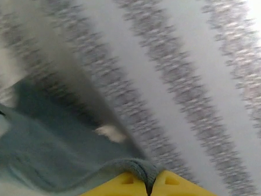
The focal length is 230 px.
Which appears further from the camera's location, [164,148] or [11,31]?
[164,148]

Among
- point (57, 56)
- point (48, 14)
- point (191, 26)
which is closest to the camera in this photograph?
point (191, 26)

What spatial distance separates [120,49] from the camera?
0.47 metres

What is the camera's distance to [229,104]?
0.50 meters

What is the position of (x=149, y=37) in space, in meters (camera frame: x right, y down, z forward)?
(0.037, -0.120, 0.451)

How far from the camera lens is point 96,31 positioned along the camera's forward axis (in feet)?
1.52

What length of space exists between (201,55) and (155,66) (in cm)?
9.7

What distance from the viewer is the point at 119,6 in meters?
0.43

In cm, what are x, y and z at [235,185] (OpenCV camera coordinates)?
(29.5, 24.6, 62.0)

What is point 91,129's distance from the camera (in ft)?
1.86

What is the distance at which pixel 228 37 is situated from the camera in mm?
424

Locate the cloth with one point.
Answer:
(52, 143)

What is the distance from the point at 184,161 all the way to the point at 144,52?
31.8 centimetres

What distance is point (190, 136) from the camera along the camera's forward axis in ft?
1.84

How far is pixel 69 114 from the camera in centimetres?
56.6

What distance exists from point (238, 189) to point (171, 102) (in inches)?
13.62

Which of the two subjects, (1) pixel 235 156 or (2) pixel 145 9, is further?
(1) pixel 235 156

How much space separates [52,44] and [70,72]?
0.07 meters
